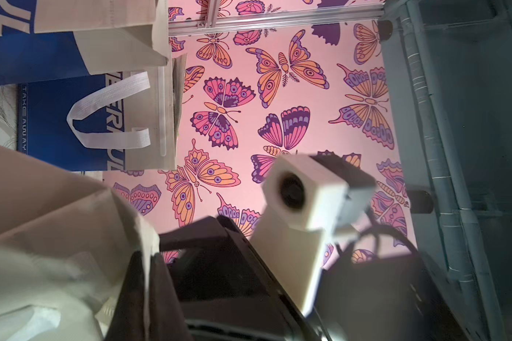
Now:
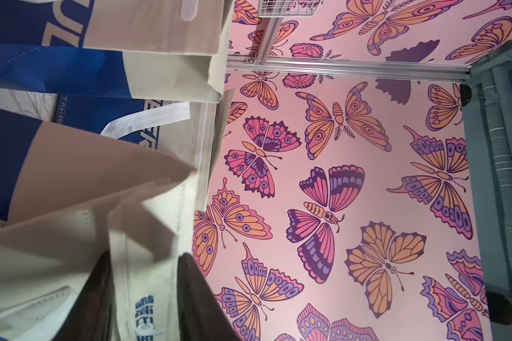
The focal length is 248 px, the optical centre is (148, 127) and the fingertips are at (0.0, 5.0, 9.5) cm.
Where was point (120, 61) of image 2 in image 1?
[73, 41]
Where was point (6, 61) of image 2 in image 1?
out of view
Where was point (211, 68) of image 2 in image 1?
[153, 35]
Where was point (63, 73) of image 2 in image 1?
[20, 61]
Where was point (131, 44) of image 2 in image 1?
[79, 23]
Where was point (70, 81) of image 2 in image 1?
[28, 67]
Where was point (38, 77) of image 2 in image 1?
out of view
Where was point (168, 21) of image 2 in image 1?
out of view
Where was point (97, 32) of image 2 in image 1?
[45, 16]
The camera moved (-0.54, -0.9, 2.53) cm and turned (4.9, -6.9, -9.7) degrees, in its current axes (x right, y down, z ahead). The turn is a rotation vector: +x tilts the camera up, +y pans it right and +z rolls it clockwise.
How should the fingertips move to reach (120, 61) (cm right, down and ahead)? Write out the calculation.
In image 1: (73, 41)
Lens distortion: small
Corrected for the turn = (73, 41) rotated by (-4.9, 6.9, 9.7) degrees = (119, 58)
Parallax in y = 58 - 61 = -3 px, too small to triangulate
Depth by eye ≈ 21.4 cm
Right of the camera ≈ -2.4 cm
Down from the camera ≈ -5.3 cm
Offset = (right, down, depth) - fingertips = (-2.4, -5.3, 21.4) - (0.0, 5.0, 9.5) = (-2.4, -10.3, 11.9) cm
Is that point where the fingertips would close? no
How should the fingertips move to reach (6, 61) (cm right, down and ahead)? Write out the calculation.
In image 1: out of view, so can't triangulate
Depth by eye ≈ 21.9 cm
Right of the camera ≈ -12.6 cm
Down from the camera ≈ -5.5 cm
Offset = (right, down, depth) - fingertips = (-12.6, -5.5, 21.9) - (0.0, 5.0, 9.5) = (-12.6, -10.5, 12.4) cm
Is that point where the fingertips would close? no
